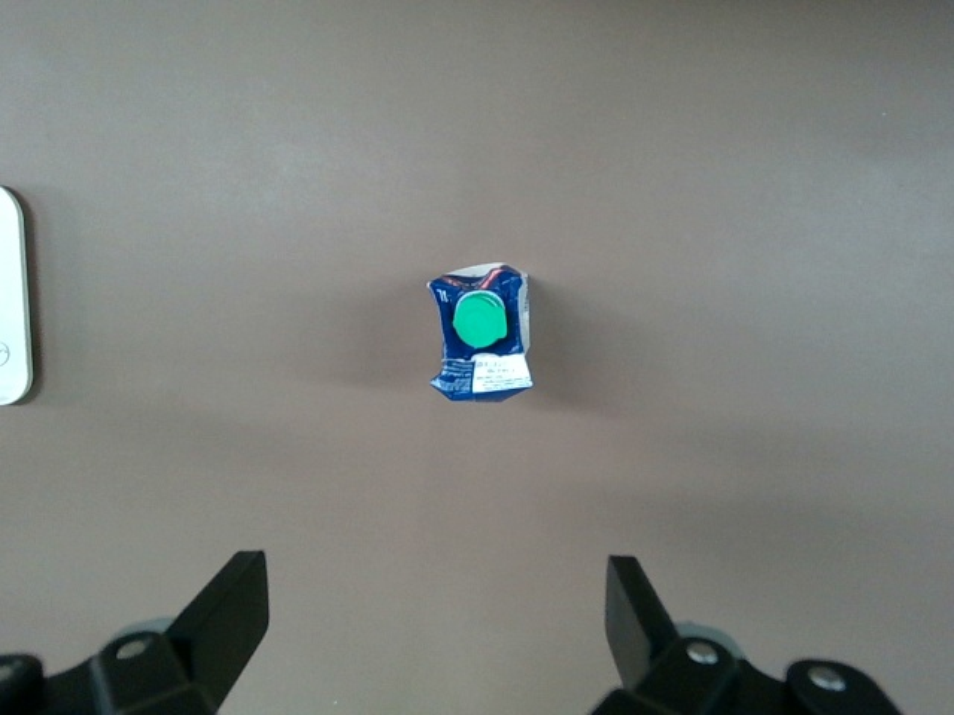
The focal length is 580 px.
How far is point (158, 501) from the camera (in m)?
0.595
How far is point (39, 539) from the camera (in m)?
0.613
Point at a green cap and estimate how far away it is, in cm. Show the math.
Position in the image: (482, 313)
Edges: (479, 291), (479, 347)
Span in the image = 347 - 291 = 56 px
Real span ≈ 3.4 cm
Depth = focal length × real span / span in the image = 580 × 3.4 / 56 = 35.2 cm
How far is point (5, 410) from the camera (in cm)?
59.2
